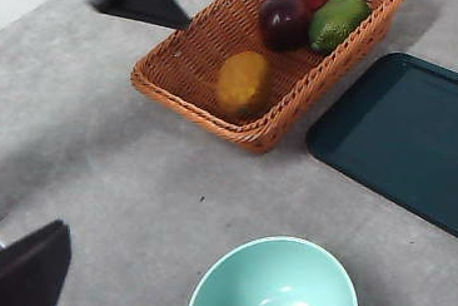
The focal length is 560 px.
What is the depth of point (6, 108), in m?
0.693
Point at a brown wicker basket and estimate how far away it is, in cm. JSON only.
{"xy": [205, 60], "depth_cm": 65.1}
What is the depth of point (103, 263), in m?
0.507
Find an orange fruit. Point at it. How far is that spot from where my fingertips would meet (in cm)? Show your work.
Where the fingertips would meet: pixel (281, 236), depth ≈ 12.3 cm
Orange fruit: pixel (242, 84), depth ≈ 55.2 cm
Ahead = object depth − fingertip depth = 55.2 − 12.3 = 42.9 cm
Right of the fingertips ≈ -3.5 cm
Down from the fingertips ≈ -4.6 cm
Distance = √(ahead² + right² + down²) = √(42.9² + (-3.5)² + (-4.6)²) = 43.3 cm
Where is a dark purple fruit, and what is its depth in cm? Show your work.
Pixel: (284, 21)
Edge pixels: (259, 23), (309, 23)
Apparent size = 309 − 259 = 50 px
Real size ≈ 5.5 cm
Depth = focal length × real size ÷ apparent size = 560 × 5.5 ÷ 50 = 61.6 cm
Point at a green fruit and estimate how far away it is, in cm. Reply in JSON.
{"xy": [339, 21], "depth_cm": 59.2}
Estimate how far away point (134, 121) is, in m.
0.633
